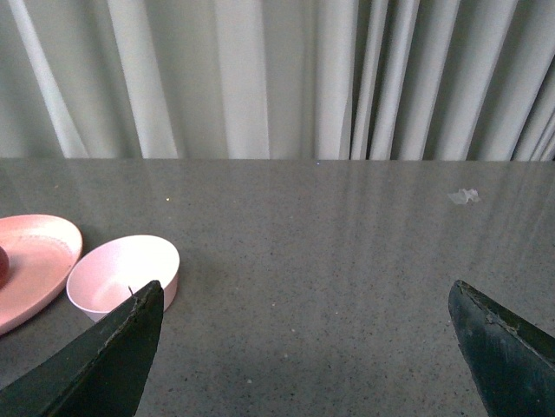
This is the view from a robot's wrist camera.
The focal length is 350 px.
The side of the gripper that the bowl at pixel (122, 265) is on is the left.
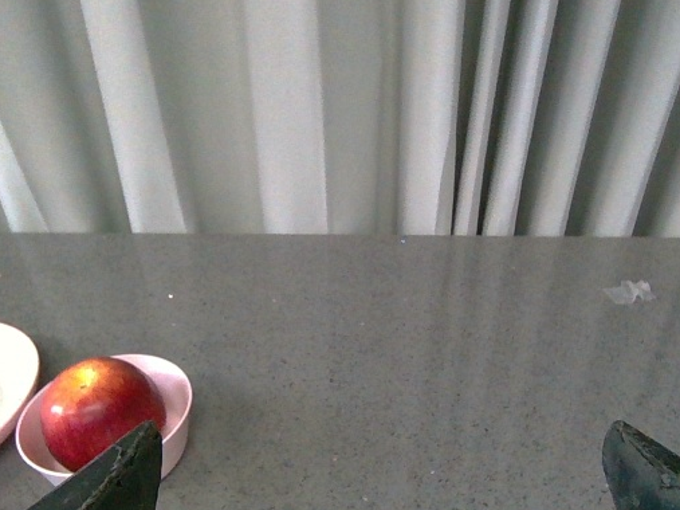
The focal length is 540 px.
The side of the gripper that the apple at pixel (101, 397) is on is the left.
